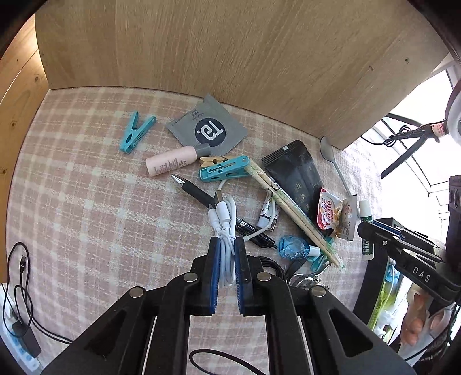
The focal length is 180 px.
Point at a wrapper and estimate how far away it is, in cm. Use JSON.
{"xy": [294, 210], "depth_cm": 19.9}
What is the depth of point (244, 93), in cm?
20.6
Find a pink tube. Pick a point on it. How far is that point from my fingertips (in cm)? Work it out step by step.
Where the fingertips would meet: at (229, 240), depth ≈ 13.1 cm
Pink tube: at (173, 163), depth ≈ 19.4 cm
Forward = object depth − fingertip depth = 19.4 − 13.1 = 6.3 cm
Right of the fingertips ≈ -6.5 cm
Down from the fingertips ≈ -7.0 cm
Distance = √(forward² + right² + down²) = √(6.3² + (-6.5)² + (-7.0)²) = 11.4 cm
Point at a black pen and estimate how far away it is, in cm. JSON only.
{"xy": [198, 193], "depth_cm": 19.1}
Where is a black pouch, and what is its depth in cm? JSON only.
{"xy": [299, 175], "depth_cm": 22.4}
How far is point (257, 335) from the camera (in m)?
0.19
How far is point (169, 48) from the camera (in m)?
0.14
